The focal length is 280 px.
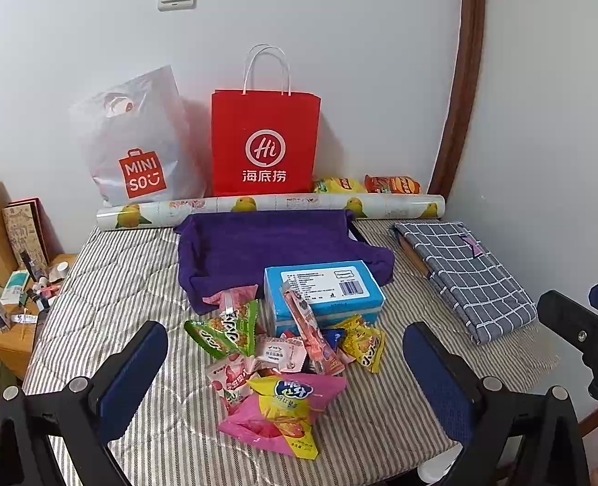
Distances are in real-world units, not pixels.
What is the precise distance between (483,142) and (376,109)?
337 mm

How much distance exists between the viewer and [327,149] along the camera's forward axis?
2.406ft

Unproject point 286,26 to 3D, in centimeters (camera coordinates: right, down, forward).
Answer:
(-2.1, -50.4, 51.7)

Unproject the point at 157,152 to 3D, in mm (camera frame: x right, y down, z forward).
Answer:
(-277, -180, 488)

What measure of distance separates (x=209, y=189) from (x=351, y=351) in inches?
19.54

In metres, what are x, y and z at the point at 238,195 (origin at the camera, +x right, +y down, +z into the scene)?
(-0.136, -0.109, 0.629)

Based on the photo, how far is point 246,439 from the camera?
238 mm

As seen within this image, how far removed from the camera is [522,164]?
54.2 centimetres

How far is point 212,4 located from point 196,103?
0.828 ft

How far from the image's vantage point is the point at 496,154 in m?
0.626

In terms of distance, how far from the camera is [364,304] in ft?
1.237

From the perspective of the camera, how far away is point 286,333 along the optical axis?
1.171 ft

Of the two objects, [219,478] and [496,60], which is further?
[496,60]

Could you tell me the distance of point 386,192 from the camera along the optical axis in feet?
2.489

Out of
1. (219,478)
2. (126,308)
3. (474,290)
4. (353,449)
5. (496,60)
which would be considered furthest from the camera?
(496,60)

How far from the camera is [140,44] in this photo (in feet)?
1.481

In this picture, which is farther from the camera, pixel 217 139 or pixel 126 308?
pixel 217 139

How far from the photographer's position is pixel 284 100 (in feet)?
1.722

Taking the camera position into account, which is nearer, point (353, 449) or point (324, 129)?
point (353, 449)

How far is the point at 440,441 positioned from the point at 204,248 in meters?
0.493

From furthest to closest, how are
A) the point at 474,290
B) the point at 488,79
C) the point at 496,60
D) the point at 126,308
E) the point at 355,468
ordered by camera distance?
the point at 488,79 > the point at 496,60 > the point at 474,290 > the point at 126,308 > the point at 355,468

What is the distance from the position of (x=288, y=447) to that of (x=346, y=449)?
6.6 cm

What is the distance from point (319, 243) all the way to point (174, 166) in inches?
13.23
